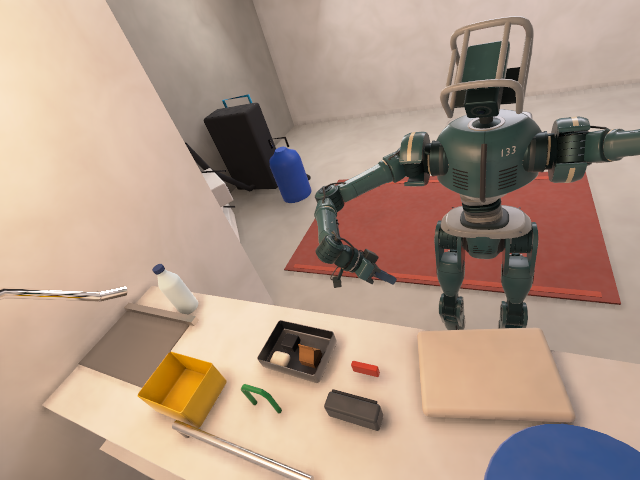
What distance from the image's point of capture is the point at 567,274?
2.108m

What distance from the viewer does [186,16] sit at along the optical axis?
3615mm

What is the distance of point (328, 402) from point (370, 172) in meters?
0.718

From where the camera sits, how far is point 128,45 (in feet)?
4.965

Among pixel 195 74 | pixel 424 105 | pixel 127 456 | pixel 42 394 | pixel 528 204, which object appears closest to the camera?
pixel 127 456

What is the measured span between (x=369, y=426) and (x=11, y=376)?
1.253m

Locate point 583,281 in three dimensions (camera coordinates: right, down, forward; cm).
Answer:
(158.4, 25.0, 204.2)

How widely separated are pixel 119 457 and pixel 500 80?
1.593 meters

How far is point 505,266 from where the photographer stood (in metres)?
1.328

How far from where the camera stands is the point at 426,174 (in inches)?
45.17

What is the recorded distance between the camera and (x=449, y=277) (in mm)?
1455

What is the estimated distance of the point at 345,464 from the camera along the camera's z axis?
853 mm

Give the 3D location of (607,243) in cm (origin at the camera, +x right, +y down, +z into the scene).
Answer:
(187.9, 2.3, 222.0)

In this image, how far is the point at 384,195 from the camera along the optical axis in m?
3.316

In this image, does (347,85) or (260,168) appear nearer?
(260,168)

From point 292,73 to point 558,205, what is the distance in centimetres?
396.5

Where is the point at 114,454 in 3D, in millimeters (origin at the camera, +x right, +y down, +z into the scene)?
(-696, 726, 1150)

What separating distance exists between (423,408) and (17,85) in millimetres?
1657

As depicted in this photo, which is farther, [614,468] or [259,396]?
[259,396]

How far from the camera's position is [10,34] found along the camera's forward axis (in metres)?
1.150

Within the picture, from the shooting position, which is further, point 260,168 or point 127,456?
point 260,168

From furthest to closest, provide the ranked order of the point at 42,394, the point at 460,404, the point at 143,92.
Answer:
1. the point at 143,92
2. the point at 42,394
3. the point at 460,404

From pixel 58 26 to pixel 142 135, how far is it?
46.9 cm
